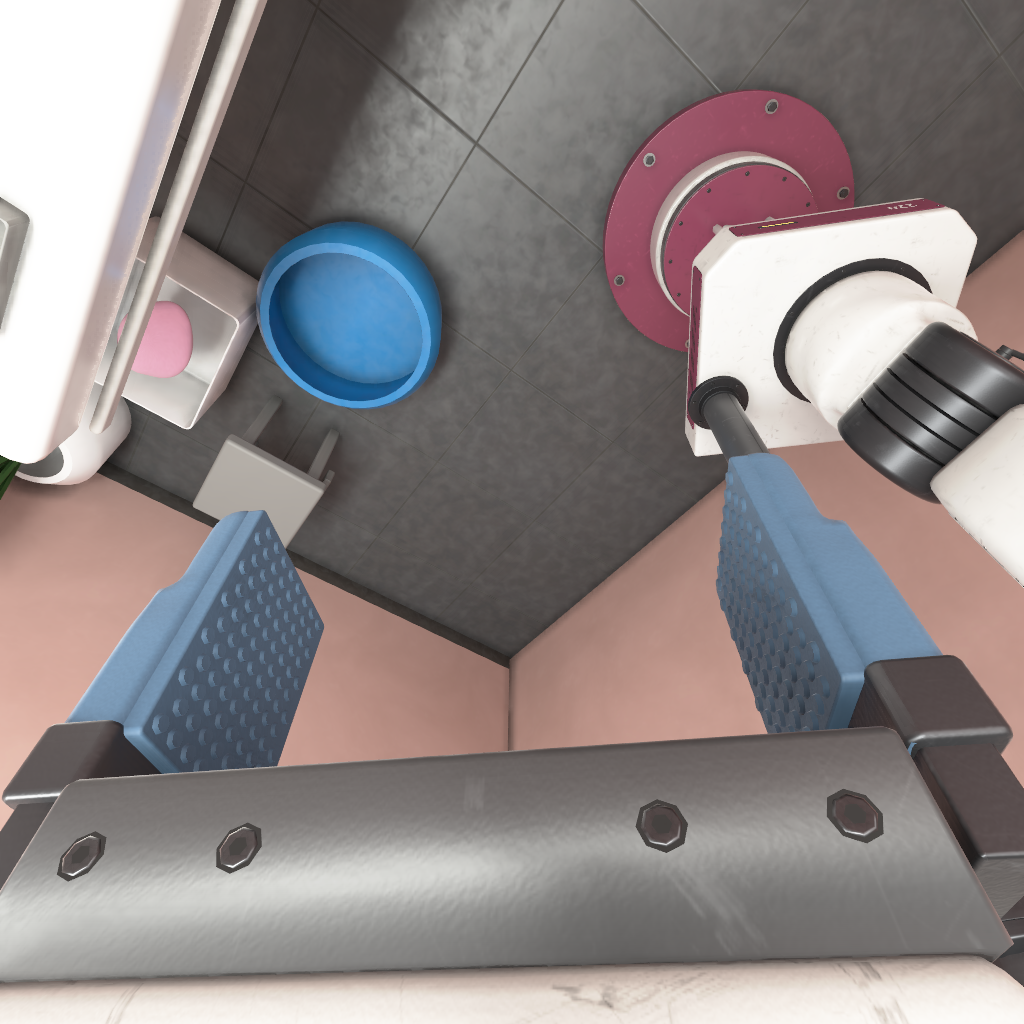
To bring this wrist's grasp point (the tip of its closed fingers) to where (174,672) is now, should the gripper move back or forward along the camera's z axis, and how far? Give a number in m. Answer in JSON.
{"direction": "back", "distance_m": 0.039}

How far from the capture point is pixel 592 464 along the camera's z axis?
180.9cm

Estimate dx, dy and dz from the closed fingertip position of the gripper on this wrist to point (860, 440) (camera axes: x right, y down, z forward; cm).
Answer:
(39.2, -8.9, 52.7)

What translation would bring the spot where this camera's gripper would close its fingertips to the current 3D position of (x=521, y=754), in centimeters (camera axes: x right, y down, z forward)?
(0.3, 1.8, -6.6)

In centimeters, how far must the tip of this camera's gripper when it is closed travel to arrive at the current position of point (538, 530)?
184.6

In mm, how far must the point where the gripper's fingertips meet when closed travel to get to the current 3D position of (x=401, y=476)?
1753

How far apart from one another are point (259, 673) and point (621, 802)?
0.083 m

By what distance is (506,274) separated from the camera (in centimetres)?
146.5

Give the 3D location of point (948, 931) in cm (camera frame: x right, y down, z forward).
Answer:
(3.5, 3.4, 4.7)

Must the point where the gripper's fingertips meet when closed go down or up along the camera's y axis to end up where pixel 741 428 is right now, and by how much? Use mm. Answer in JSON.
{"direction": "up", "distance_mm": 121}

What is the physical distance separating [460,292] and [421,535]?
83.0 centimetres

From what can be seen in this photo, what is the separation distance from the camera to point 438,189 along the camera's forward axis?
1.351 m

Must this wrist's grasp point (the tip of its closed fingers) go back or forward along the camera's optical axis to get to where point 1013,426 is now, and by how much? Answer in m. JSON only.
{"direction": "forward", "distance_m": 0.423}

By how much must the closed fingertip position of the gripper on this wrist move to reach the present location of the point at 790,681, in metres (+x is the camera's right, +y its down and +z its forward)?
(0.045, 0.018, -0.040)

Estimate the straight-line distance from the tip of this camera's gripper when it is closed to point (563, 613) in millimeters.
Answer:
2135

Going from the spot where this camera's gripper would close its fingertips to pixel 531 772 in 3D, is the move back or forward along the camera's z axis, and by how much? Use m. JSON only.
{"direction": "back", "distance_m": 0.068}

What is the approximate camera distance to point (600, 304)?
150.7 cm

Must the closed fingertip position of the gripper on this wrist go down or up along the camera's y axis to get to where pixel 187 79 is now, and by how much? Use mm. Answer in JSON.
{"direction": "up", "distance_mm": 458}

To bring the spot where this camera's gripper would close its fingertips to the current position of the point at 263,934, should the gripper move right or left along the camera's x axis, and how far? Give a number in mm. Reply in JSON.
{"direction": "left", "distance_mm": 21}

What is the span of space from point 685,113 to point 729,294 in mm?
671
